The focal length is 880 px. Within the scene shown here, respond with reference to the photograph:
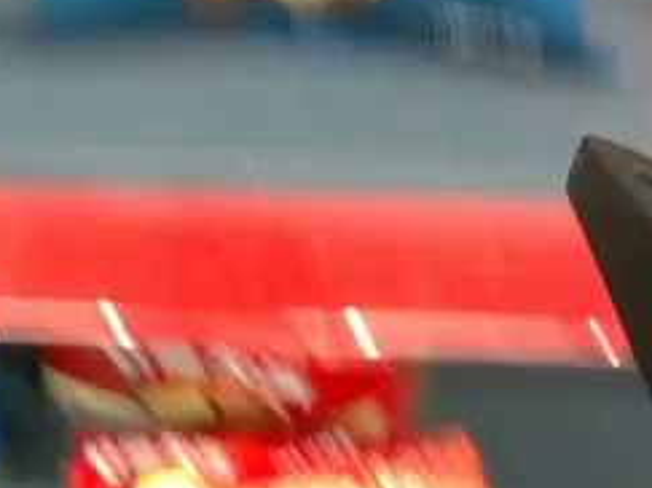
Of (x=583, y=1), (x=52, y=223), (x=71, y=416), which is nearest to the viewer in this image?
(x=52, y=223)

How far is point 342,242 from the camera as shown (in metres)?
0.262

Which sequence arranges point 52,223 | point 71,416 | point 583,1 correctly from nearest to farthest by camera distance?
point 52,223, point 583,1, point 71,416

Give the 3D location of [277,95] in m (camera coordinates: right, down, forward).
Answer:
(-0.016, -0.049, 0.283)

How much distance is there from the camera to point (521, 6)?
0.979 feet

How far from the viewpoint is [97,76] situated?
28.0cm

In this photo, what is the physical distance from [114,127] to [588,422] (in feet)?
1.585

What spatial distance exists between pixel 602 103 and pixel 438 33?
5.6 centimetres

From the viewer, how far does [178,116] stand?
0.272 meters

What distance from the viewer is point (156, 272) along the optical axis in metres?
0.259

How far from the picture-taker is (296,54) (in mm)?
298

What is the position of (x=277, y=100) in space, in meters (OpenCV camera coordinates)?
(-0.016, -0.046, 0.281)

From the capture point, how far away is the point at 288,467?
0.505 meters

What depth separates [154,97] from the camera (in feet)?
0.905

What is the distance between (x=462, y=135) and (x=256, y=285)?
7.9 cm

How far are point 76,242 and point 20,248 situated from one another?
0.017m

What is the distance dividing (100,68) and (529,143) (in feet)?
0.455

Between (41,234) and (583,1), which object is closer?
(41,234)

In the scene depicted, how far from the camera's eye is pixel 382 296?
10.66 inches

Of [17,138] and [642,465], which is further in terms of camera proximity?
[642,465]

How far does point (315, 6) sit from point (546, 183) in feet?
0.305

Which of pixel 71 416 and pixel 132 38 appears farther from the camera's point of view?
pixel 71 416

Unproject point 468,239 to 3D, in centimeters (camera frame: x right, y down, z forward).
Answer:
(4.0, -0.2, 26.6)
